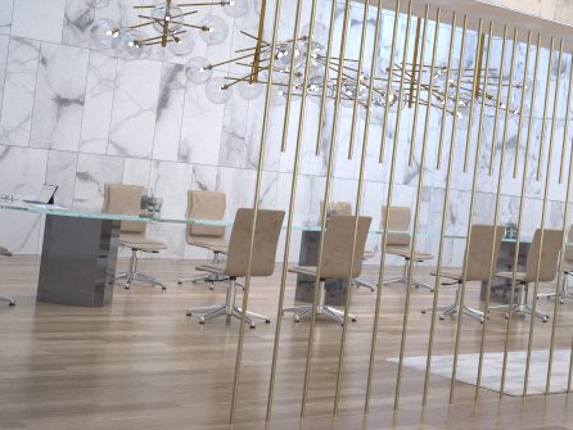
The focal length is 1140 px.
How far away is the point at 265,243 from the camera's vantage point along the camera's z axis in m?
9.80

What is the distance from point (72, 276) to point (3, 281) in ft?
4.67

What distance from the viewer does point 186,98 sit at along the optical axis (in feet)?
48.9

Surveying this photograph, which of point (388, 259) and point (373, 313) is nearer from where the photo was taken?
point (373, 313)

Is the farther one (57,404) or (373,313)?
(373,313)

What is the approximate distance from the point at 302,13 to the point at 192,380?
9442 millimetres

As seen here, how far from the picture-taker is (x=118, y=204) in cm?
1107

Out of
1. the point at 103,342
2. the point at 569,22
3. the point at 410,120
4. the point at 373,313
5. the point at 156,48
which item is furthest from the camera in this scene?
the point at 410,120

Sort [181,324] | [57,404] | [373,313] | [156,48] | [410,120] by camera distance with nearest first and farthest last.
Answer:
[57,404], [181,324], [373,313], [156,48], [410,120]

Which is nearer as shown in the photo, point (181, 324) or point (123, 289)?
point (181, 324)

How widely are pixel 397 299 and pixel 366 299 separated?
0.47m

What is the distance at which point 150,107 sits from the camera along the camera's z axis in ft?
47.9

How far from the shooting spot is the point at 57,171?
13.9 meters

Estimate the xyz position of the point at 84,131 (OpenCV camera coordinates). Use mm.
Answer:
(-2411, -1014, 14079)

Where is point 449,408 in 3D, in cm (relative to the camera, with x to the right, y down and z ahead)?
(101, 120, 707)

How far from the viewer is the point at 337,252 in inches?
406

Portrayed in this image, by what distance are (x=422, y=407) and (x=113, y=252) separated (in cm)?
410

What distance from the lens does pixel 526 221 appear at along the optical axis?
1745cm

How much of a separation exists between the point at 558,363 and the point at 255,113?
744 centimetres

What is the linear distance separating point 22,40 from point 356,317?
5384 millimetres

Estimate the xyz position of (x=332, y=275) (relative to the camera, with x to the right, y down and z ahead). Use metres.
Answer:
(0.41, 0.54, 10.32)

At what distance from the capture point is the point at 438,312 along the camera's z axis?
39.3ft

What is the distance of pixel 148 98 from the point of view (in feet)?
47.7
